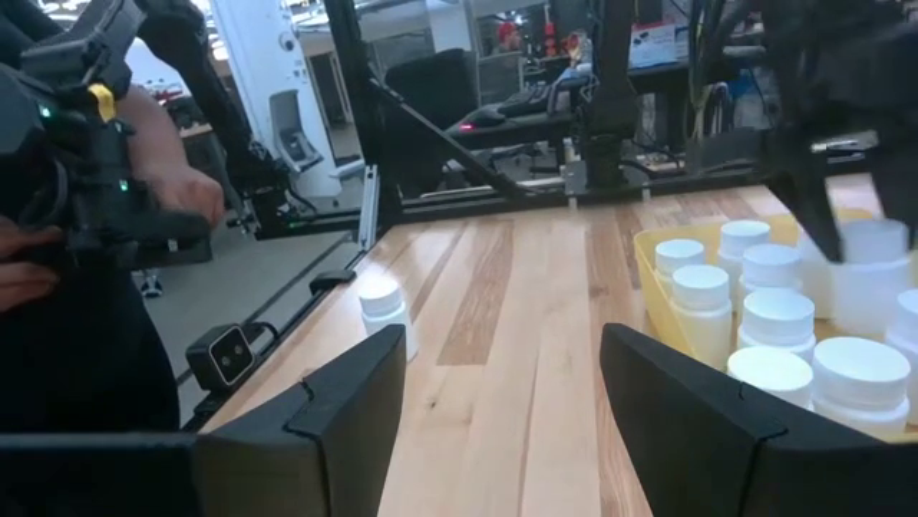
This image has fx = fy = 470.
up-down alignment to the pill bottle at column 766, row 366, tool frame ... down by 7.3 centimeters
end effector lateral offset to the tray at column 654, row 237 ... right by 15.5 centimeters
the cap at column 680, row 252 left-right relation to gripper ... right
